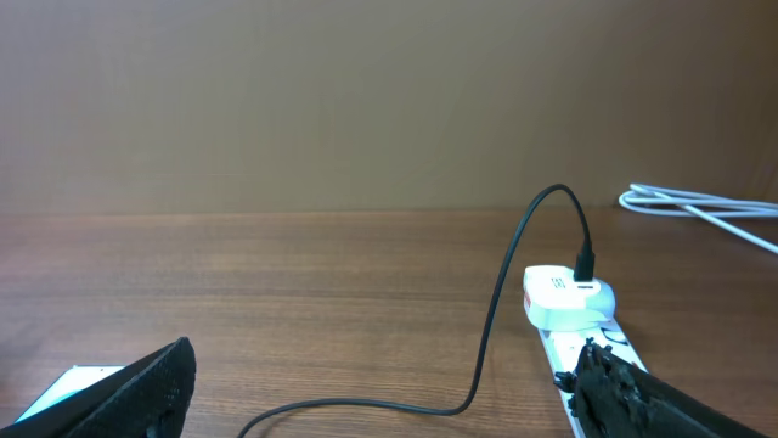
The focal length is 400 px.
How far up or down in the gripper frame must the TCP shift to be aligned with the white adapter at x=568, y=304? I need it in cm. down by 12 centimeters
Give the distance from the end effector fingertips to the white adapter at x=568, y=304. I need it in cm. about 27 centimeters
